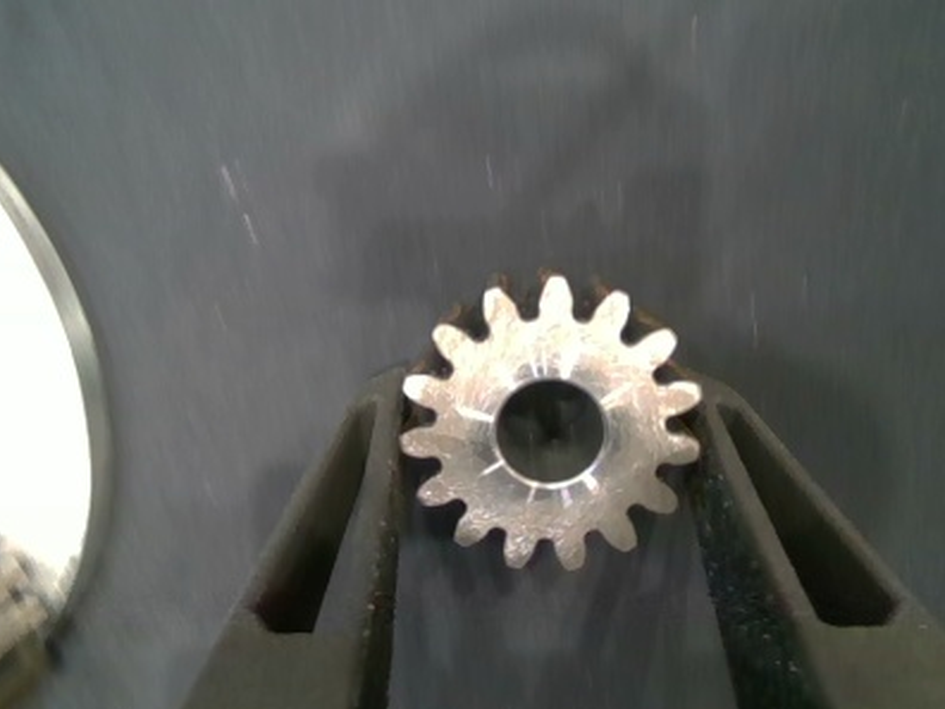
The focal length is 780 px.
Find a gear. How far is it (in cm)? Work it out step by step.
Location: (550, 380)
Edges: (546, 537), (557, 274)
Size in pixels = √((557 - 546)² + (537 - 274)²) = 263 px
Physical size ≈ 3.8 cm
Distance from the camera = focal length × physical size / size in pixels = 780 × 3.8 / 263 = 11.3 cm
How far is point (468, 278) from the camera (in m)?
0.125
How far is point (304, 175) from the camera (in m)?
0.123
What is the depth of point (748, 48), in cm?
11.3
